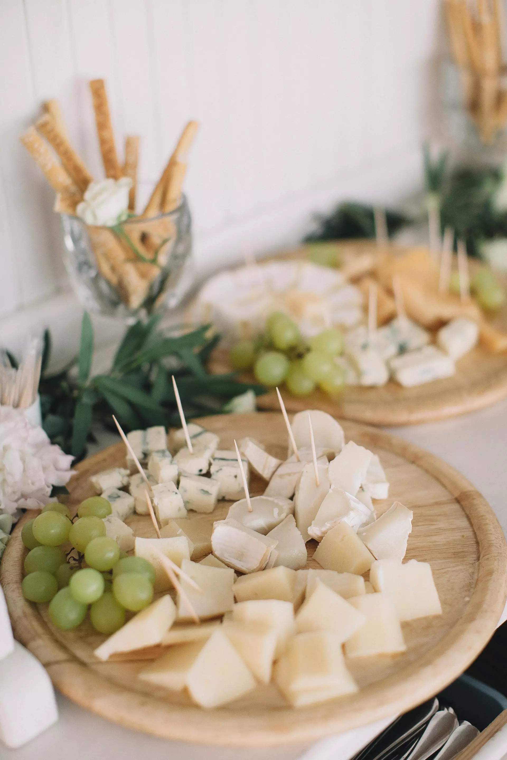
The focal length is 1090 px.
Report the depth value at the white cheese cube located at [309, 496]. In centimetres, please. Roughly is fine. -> 75cm
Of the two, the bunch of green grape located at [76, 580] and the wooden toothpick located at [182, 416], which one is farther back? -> the wooden toothpick
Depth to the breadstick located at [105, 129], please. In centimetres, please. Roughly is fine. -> 85cm
